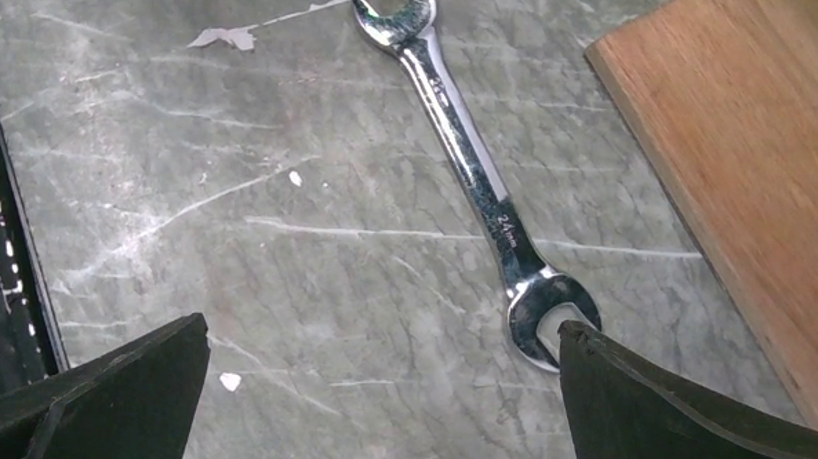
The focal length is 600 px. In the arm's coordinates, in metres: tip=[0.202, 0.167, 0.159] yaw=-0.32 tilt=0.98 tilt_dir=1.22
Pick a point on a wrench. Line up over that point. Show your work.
Wrench: at (542, 290)
Spot straight below the gripper: (375, 329)
Gap right in the image ~ 0.084 m
Gap up in the image ~ 0.019 m
Image right, in the arm's axes = (cos(yaw), sin(yaw)) = (cos(-0.32), sin(-0.32)) = (0.949, -0.315)
Image up, in the arm's axes = (-sin(yaw), cos(yaw)) = (0.315, 0.949)
Move = gap right * image right + gap up * image up = 0.084 * (0.949, -0.315) + 0.019 * (0.315, 0.949) = (0.086, -0.008) m
Goal = tip + move = (0.202, 0.167) + (0.086, -0.008) = (0.288, 0.159) m
Distance to move = sqrt(0.086**2 + (-0.008)**2) = 0.086 m
Lined up already (within 0.02 m)? 0.086 >= 0.02, so no
